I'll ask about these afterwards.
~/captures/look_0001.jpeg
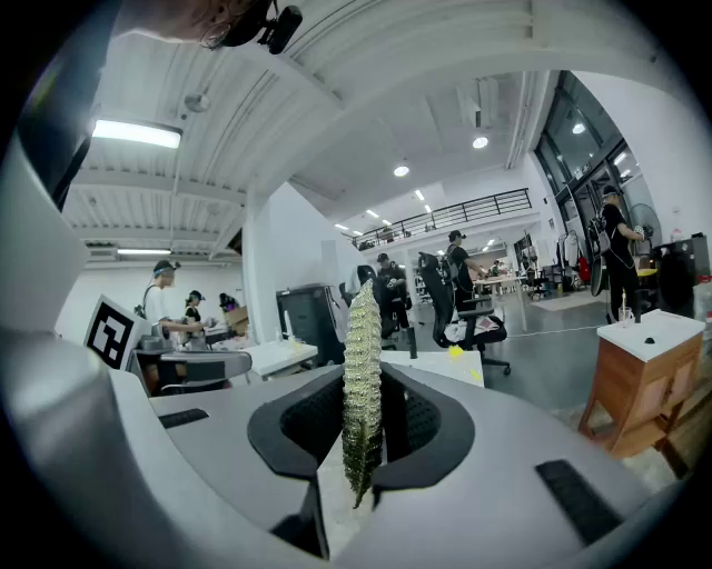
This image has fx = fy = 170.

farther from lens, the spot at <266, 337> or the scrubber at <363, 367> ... The spot at <266, 337>.
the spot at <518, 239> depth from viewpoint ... 15 feet.
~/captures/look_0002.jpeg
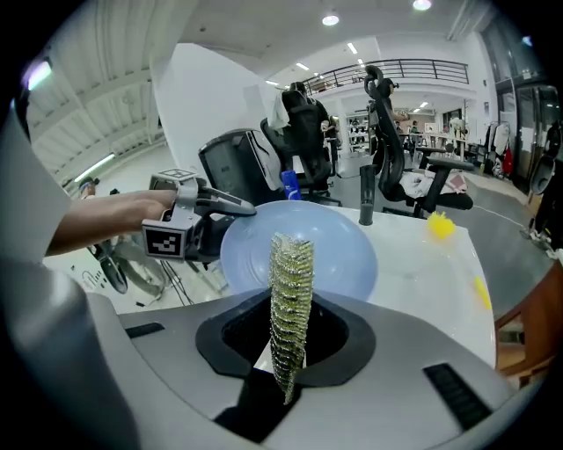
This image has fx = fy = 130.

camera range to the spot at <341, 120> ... 13 feet.
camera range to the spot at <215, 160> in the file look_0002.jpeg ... 4 feet.
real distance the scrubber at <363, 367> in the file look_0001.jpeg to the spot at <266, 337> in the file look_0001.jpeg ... 7 feet.
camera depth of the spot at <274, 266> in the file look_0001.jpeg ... 7 feet.
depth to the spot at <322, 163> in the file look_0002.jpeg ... 4 feet.
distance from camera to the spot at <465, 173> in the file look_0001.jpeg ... 16 feet.
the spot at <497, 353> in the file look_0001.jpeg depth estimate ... 5 feet.
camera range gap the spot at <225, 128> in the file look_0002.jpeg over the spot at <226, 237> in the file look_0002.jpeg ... 4 feet.
